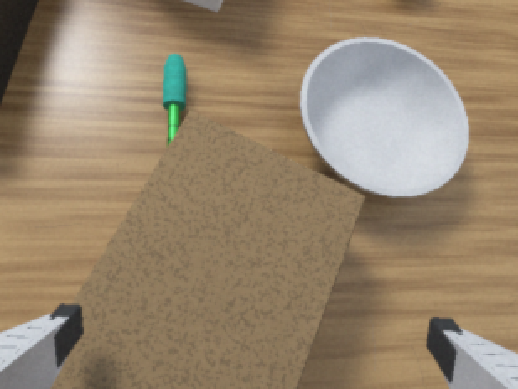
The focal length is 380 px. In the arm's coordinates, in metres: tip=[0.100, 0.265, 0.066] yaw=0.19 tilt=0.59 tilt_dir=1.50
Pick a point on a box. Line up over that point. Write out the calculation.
Box: at (195, 322)
Spot straight below the gripper: (243, 323)
Offset right in the picture ≈ -0.017 m
Offset up in the picture ≈ -0.001 m
Picture right, in the arm's axes = (cos(yaw), sin(yaw)) = (cos(0.19), sin(0.19)) = (0.982, 0.189)
Picture up, in the arm's axes = (-sin(yaw), cos(yaw)) = (-0.189, 0.982)
Move = offset right × picture right + offset up × picture up = -0.017 × (0.982, 0.189) + (-0.001) × (-0.189, 0.982) = (-0.017, -0.004) m
Goal = tip + move = (0.100, 0.265) + (-0.017, -0.004) = (0.083, 0.261) m
Distance to move = √((-0.017)² + (-0.004)²) = 0.017 m
Already lined up (within 0.02 m)? 0.017 < 0.02, so yes
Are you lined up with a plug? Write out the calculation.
Plug: at (173, 93)
Spot straight below the gripper: (243, 323)
Offset right in the picture ≈ -0.037 m
Offset up in the picture ≈ 0.109 m
Picture right, in the arm's axes = (cos(yaw), sin(yaw)) = (cos(0.19), sin(0.19)) = (0.982, 0.189)
Picture up, in the arm's axes = (-sin(yaw), cos(yaw)) = (-0.189, 0.982)
Move = offset right × picture right + offset up × picture up = -0.037 × (0.982, 0.189) + 0.109 × (-0.189, 0.982) = (-0.057, 0.100) m
Goal = tip + move = (0.100, 0.265) + (-0.057, 0.100) = (0.043, 0.365) m
Distance to move = √((-0.057)² + 0.100²) = 0.115 m
Lined up (within 0.02 m)? 0.115 ≥ 0.02, so no
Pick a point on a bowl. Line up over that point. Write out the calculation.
Bowl: at (384, 118)
Spot straight below the gripper: (243, 323)
Offset right in the picture ≈ 0.085 m
Offset up in the picture ≈ 0.113 m
Picture right, in the arm's axes = (cos(yaw), sin(yaw)) = (cos(0.19), sin(0.19)) = (0.982, 0.189)
Picture up, in the arm's axes = (-sin(yaw), cos(yaw)) = (-0.189, 0.982)
Move = offset right × picture right + offset up × picture up = 0.085 × (0.982, 0.189) + 0.113 × (-0.189, 0.982) = (0.062, 0.127) m
Goal = tip + move = (0.100, 0.265) + (0.062, 0.127) = (0.162, 0.392) m
Distance to move = √(0.062² + 0.127²) = 0.141 m
Already lined up (within 0.02 m)? 0.141 ≥ 0.02, so no
